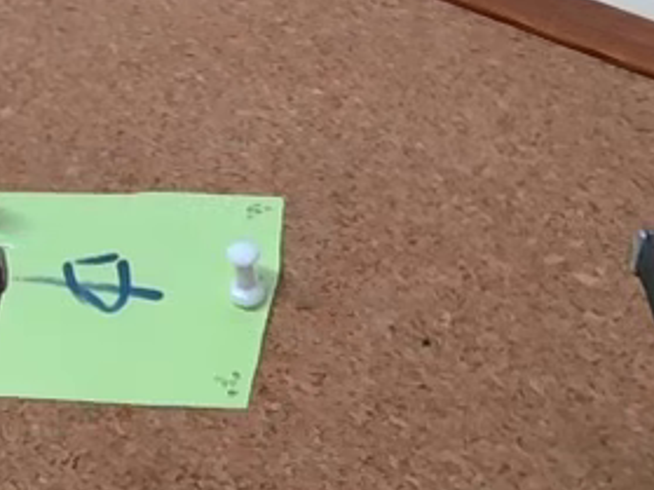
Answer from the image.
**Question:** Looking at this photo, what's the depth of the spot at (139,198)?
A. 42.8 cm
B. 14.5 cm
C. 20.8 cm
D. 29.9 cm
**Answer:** C

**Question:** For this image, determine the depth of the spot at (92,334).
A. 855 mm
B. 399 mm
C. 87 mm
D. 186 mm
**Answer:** D

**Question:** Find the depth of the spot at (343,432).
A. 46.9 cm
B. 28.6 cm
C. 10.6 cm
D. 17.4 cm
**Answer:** D

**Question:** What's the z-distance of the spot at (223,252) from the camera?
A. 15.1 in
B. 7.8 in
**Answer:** B

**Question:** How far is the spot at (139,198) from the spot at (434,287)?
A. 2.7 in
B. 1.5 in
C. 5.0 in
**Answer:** A

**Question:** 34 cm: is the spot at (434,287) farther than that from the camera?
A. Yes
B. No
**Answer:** B

